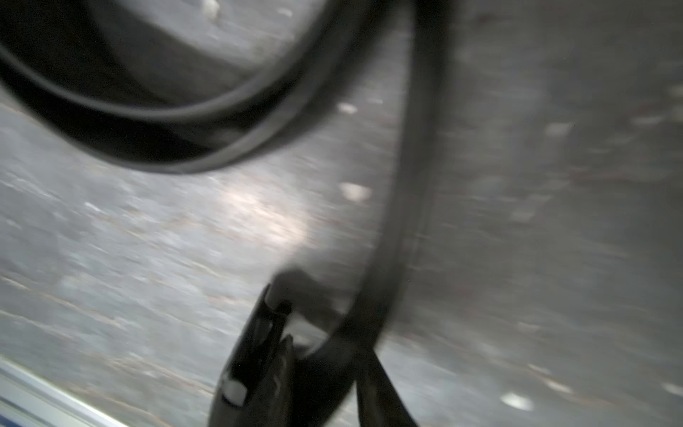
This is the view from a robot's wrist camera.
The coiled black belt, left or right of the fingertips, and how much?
9.7 cm to the left
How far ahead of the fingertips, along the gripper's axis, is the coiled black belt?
3.4 cm
